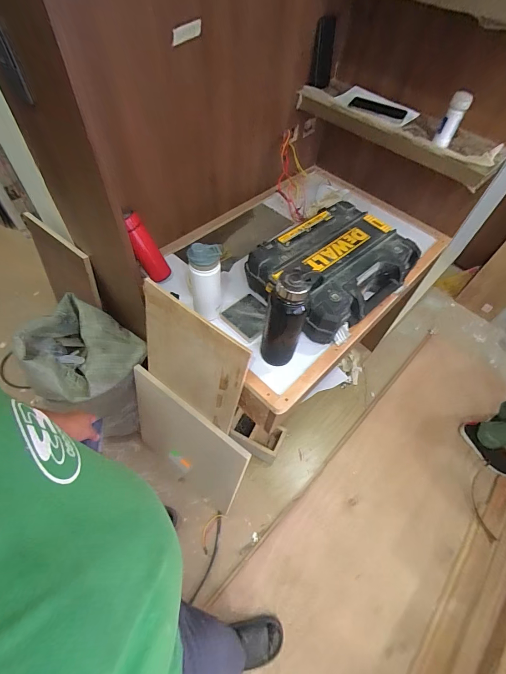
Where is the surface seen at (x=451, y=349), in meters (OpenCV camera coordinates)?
(1.063, 0.065, 1.745)

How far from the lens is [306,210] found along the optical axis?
46.41 inches

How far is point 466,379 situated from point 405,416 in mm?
404

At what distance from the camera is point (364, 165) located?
1190mm

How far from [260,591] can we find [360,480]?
53.3cm

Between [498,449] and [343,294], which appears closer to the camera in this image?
[343,294]

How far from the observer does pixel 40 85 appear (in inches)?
24.33

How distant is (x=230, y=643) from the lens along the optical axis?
62.6 centimetres

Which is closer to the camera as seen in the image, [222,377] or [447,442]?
[222,377]

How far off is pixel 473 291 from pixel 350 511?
4.593 feet

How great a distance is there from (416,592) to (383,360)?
96.0 cm

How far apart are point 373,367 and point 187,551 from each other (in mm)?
1157

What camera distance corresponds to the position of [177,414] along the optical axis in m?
1.292

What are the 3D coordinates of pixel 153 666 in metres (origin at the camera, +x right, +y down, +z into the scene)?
(-0.092, 0.302, 0.299)

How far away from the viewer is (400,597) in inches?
43.29

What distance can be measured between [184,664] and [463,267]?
89.59 inches

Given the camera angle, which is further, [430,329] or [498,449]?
[430,329]

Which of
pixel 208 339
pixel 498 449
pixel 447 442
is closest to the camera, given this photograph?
pixel 208 339

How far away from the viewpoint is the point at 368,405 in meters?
1.531

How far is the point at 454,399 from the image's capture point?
1.567 meters

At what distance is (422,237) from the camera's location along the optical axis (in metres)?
1.144

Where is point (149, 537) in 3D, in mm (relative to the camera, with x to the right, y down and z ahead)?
(-102, 199, 322)

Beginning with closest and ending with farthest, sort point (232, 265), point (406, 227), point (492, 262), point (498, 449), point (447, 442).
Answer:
point (232, 265)
point (406, 227)
point (498, 449)
point (447, 442)
point (492, 262)
